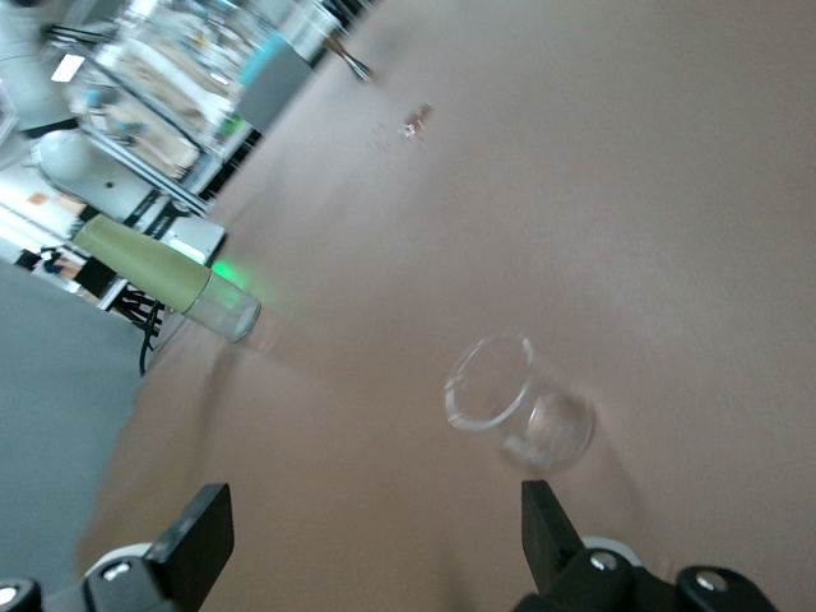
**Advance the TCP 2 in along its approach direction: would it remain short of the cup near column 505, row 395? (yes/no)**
yes

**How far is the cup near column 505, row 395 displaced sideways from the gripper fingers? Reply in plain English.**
Lining my fingers up with the cup near column 505, row 395 takes a sideways move of 6.8 cm right.

